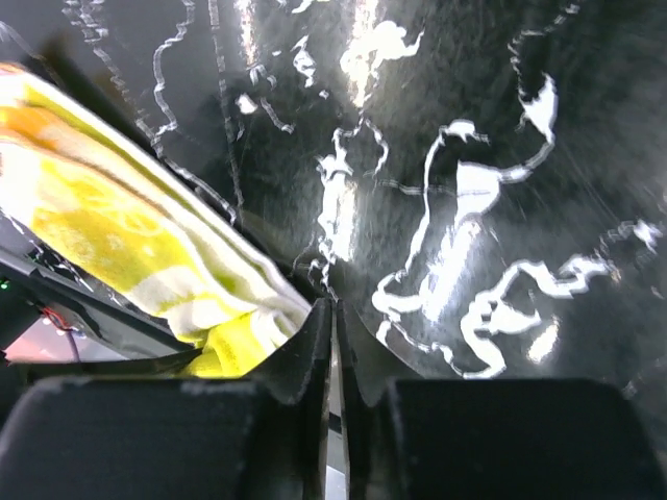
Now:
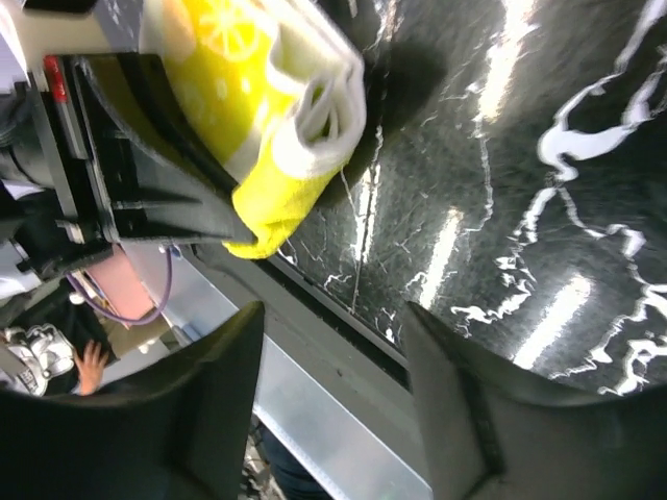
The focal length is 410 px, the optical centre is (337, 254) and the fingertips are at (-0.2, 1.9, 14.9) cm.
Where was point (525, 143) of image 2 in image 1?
[363, 298]
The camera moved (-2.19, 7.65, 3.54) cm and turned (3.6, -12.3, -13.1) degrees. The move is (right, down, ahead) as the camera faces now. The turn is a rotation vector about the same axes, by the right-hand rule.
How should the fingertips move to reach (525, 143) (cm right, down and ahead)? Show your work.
Match in image 1: (363, 298)
Lens distortion: small
Without the rotation = (363, 298) rotated by (-3.6, 12.3, 13.1) degrees = (440, 341)
Parallax in y = 341 - 143 = 198 px
Pixels from centre = 341 - 254 = 87 px
Depth = (focal length * move down - pixels from centre * move ahead) / parallax = (410 * 7.65 - 87 * 3.54) / 198 = (3136.5 - 307.98) / 198 = 2828.52 / 198 = 14.3 cm
Right of the camera = (x - centre x) * depth / focal length = (525 - 337) * 14.3 / 410 = 6.6 cm
Down from the camera = (y - centre y) * depth / focal length = (143 - 254) * 14.3 / 410 = -3.9 cm
Offset = (right, down, depth) - fingertips = (6.6, -3.9, 14.3) - (-0.2, 1.9, 14.9) = (6.8, -5.8, -0.6) cm
If I closed now, would that point be between the fingertips? no
